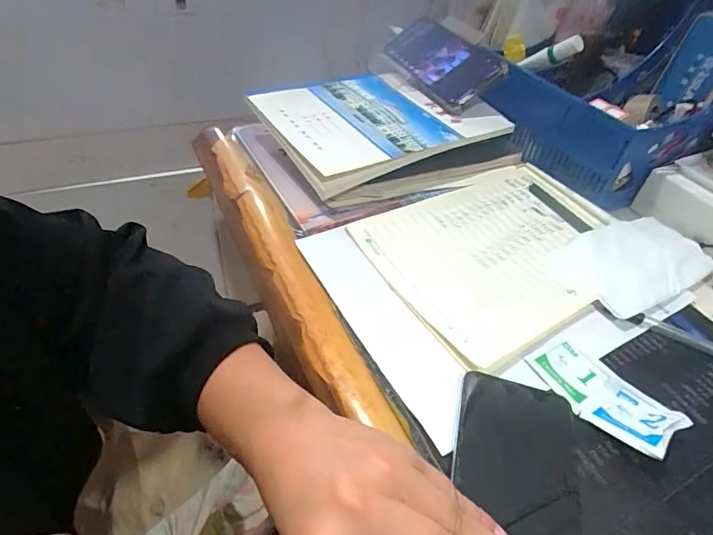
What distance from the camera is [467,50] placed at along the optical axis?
538 mm

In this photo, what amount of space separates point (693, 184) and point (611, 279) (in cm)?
16.9

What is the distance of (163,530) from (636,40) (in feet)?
2.480

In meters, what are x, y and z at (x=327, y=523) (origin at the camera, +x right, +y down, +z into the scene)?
(-0.012, 0.107, 0.192)

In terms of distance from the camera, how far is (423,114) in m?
0.505

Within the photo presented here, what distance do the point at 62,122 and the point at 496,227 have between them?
89.9 centimetres

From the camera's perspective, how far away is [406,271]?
0.386 meters

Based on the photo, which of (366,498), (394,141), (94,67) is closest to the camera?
(366,498)

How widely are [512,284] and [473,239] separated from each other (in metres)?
0.059

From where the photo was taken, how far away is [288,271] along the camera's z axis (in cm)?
38.0

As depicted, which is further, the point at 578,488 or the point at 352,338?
the point at 352,338

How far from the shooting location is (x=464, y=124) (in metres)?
0.521

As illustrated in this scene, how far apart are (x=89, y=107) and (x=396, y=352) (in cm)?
79.8

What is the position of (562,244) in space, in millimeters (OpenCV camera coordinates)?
(204, -23, 440)

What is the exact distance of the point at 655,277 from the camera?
40.2cm

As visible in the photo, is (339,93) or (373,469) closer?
(373,469)

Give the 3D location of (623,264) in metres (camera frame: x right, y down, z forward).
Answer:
(0.243, -0.002, 0.406)

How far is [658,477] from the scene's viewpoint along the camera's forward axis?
0.280 m

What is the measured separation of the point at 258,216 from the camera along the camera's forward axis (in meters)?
0.424

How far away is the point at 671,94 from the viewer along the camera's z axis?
0.511 m

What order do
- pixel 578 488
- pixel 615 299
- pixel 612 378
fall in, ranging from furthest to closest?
pixel 615 299 → pixel 612 378 → pixel 578 488

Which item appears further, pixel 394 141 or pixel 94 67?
pixel 94 67

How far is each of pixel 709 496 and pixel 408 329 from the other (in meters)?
0.264
